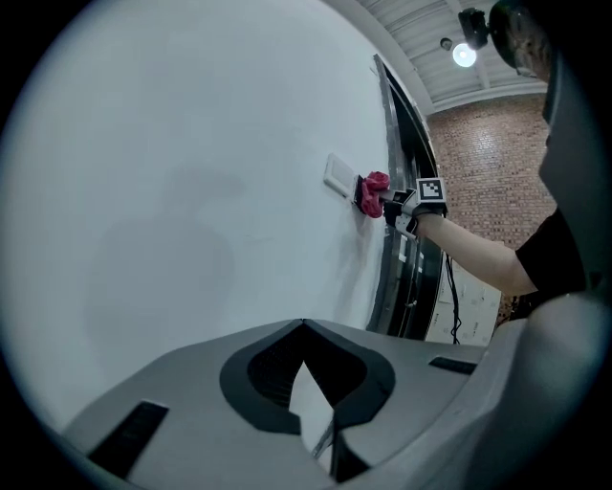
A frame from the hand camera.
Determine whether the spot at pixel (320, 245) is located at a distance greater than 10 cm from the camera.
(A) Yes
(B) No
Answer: (A)
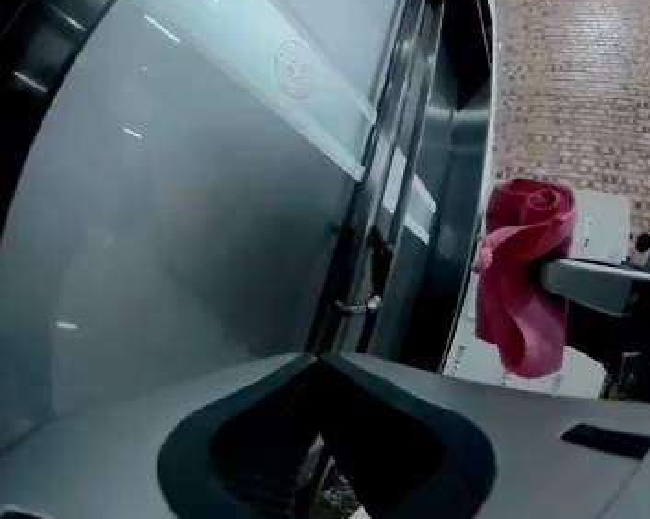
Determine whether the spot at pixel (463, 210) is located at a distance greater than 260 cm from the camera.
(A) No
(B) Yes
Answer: (A)
